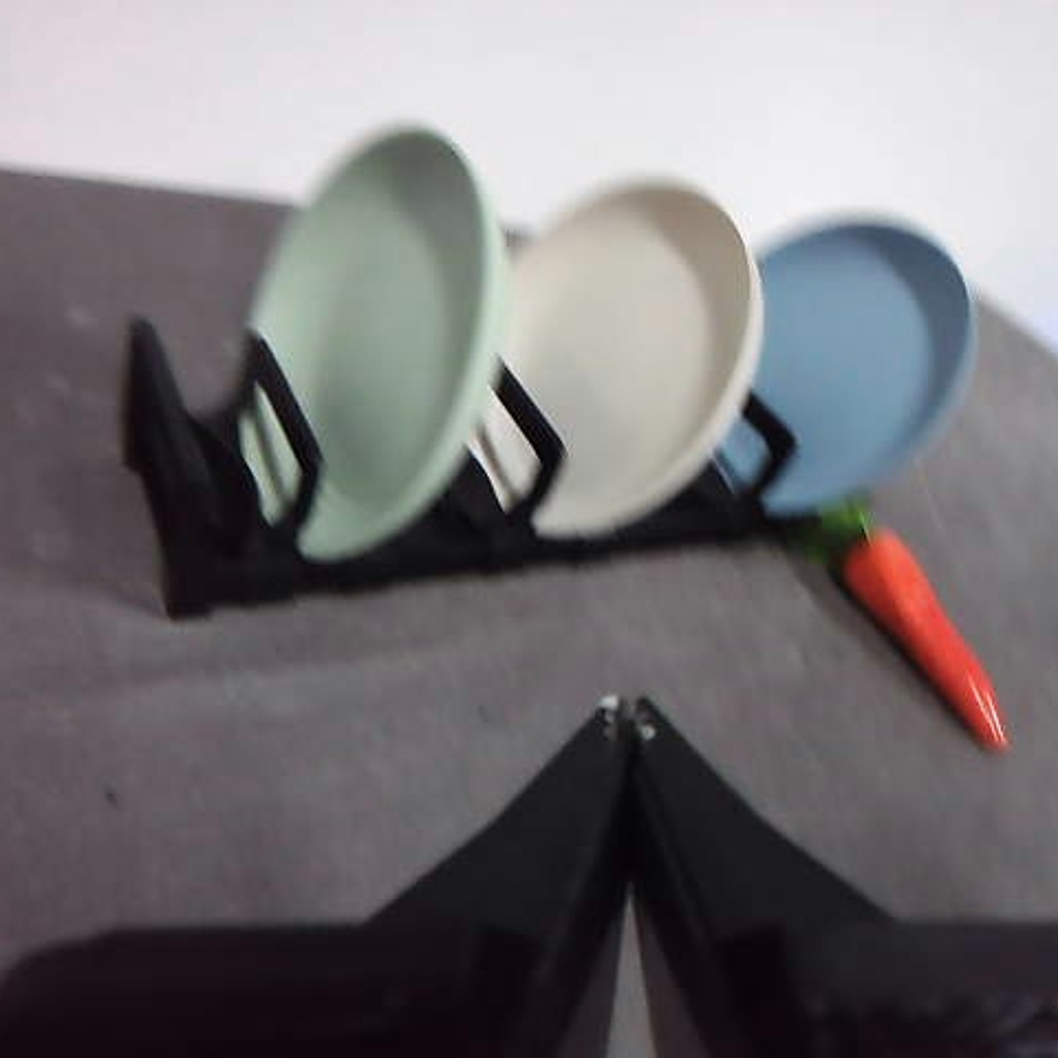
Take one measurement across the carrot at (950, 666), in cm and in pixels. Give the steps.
Physical size ≈ 14.0 cm
Opposite edges: (856, 540), (1008, 743)
Size in pixels = √((1008 − 856)² + (743 − 540)²) = 254 px
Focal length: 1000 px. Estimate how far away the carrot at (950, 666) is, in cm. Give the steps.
Depth = focal length × physical size / size in pixels = 1000 × 14.0 / 254 = 55.1 cm
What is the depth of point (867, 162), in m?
1.014
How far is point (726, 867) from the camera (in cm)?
8.7
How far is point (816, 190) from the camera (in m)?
1.018
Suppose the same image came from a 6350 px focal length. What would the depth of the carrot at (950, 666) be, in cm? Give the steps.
Depth = focal length × physical size / size in pixels = 6350 × 14.0 / 254 = 350.0 cm
